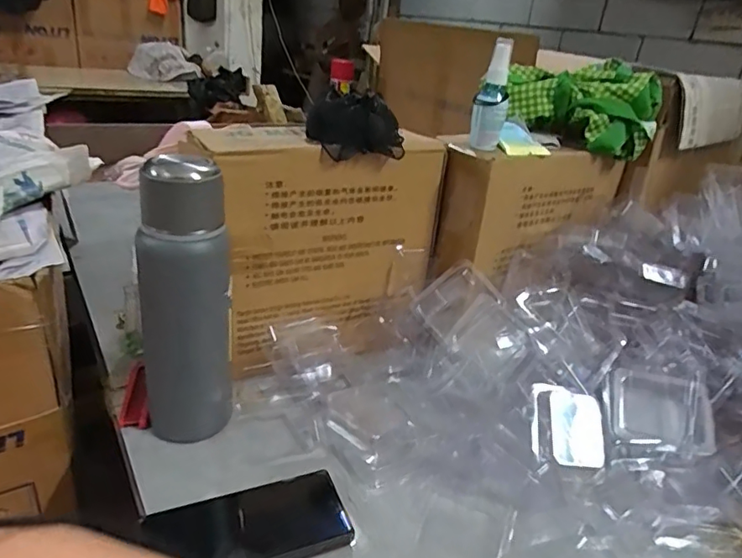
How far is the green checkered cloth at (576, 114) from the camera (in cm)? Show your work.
Endpoints: (508, 82), (656, 118)
Real size: about 20.7 cm
Apparent size = sqrt((656 - 508)^2 + (118 - 82)^2) = 152 px
Focal length: about 540 px
Distance from the camera = focal length * real size / apparent size = 540 * 20.7 / 152 = 73.5 cm
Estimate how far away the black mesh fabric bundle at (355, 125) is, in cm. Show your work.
Endpoints: (305, 125), (399, 125)
Real size: about 10.4 cm
Apparent size = 399 - 305 = 94 px
Distance from the camera = focal length * real size / apparent size = 540 * 10.4 / 94 = 59.7 cm
